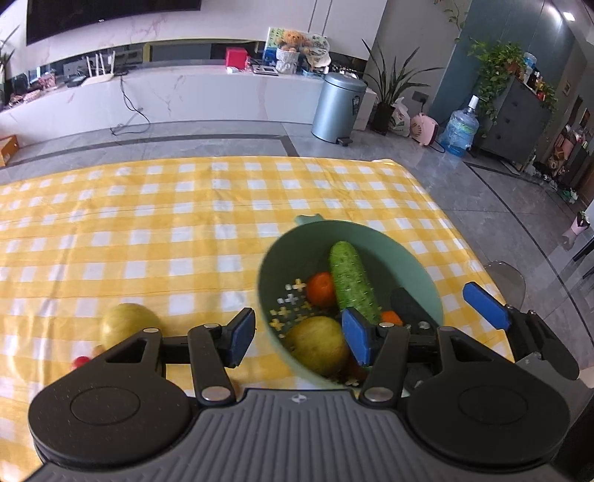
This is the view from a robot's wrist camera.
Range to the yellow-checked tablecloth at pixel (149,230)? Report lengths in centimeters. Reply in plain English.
Roughly 35.3 centimeters.
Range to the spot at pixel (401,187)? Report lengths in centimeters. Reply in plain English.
Roughly 56.6 centimeters.
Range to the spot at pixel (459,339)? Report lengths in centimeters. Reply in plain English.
Roughly 8.2 centimeters.
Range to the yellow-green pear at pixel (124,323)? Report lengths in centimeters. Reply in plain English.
Roughly 20.6 centimeters.
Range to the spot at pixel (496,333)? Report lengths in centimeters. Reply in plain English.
Roughly 34.9 centimeters.
